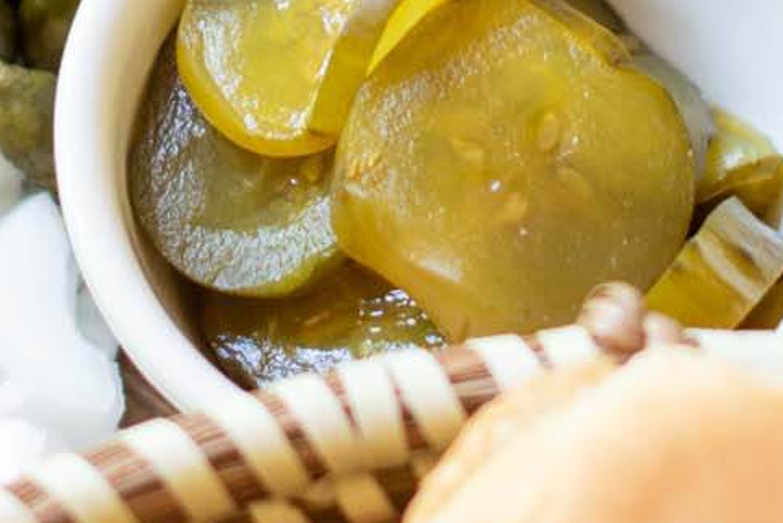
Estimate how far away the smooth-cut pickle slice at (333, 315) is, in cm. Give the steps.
Edges: (204, 347), (414, 301)
Actual size ≈ 2.4 cm
Apparent size = √((414 - 204)² + (347 - 301)²) = 215 px
Focal length ≈ 5730 px
Distance from the camera = focal length × actual size / apparent size = 5730 × 2.4 / 215 = 64.0 cm
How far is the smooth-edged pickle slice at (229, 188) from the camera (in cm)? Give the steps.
Edges: (173, 43), (173, 271)
Actual size ≈ 2.5 cm
Apparent size = 271 - 43 = 228 px
Distance from the camera = focal length × actual size / apparent size = 5730 × 2.5 / 228 = 62.8 cm
